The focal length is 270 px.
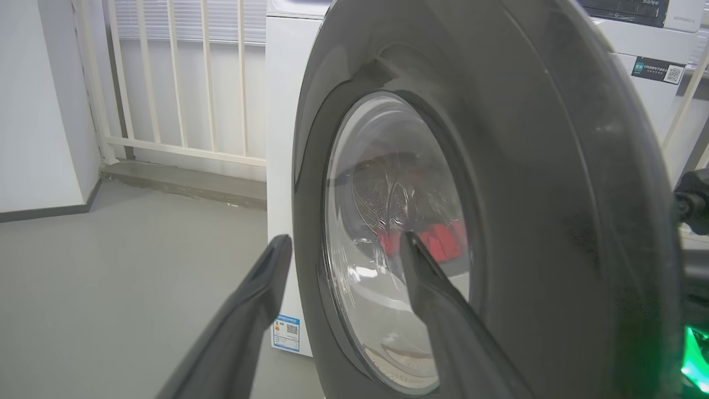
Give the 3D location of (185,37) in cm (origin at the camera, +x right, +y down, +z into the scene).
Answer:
(-81.0, -84.0, 123.4)

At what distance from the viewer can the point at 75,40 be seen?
46.58 inches

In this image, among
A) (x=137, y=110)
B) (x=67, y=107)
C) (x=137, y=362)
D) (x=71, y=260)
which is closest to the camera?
(x=137, y=362)

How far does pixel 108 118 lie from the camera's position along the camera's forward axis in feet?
4.738

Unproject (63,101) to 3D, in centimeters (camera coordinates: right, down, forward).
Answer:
(-127.8, -49.1, 109.4)

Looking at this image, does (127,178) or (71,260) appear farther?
(127,178)

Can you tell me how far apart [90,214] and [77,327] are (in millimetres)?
858

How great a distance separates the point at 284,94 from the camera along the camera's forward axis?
425mm

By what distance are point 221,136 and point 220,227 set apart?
523 mm

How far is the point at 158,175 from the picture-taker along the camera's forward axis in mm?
1531

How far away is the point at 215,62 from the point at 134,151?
828 mm

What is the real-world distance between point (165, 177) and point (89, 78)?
0.603m

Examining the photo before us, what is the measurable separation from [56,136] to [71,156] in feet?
0.331

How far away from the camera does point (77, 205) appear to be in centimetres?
123.4

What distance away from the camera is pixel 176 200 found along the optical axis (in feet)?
4.858

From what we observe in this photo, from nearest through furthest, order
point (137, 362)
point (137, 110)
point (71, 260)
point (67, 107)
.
point (137, 362) → point (71, 260) → point (67, 107) → point (137, 110)

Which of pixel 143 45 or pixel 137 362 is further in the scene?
pixel 143 45

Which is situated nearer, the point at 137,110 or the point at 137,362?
the point at 137,362

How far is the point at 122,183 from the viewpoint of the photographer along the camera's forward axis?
162.3cm

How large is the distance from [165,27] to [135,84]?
0.358 metres

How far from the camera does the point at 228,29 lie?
1196mm

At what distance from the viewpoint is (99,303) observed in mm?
743

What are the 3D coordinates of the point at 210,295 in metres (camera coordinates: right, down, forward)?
(-0.453, 0.254, 0.833)
